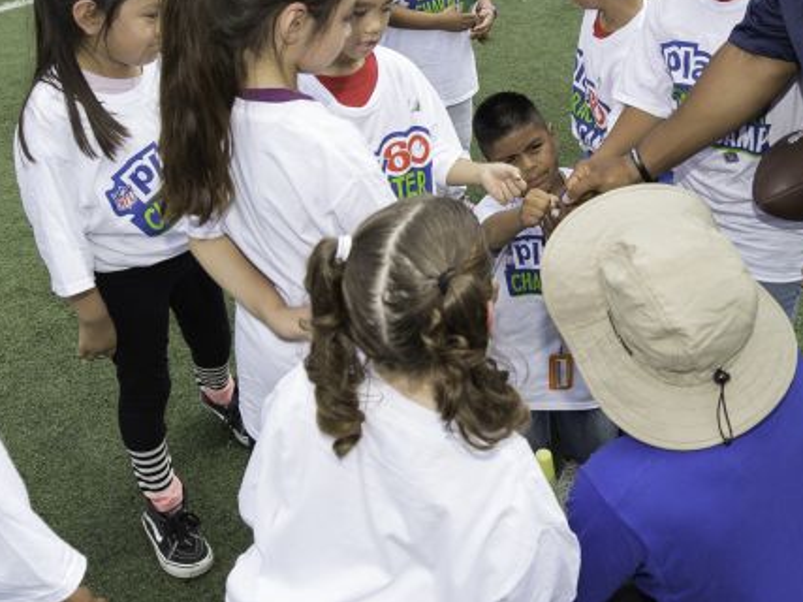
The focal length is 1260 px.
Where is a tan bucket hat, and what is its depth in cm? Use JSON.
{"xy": [666, 320], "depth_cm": 134.0}
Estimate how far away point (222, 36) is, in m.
1.726
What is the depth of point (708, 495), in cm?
140.6
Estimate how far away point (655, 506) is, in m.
1.408
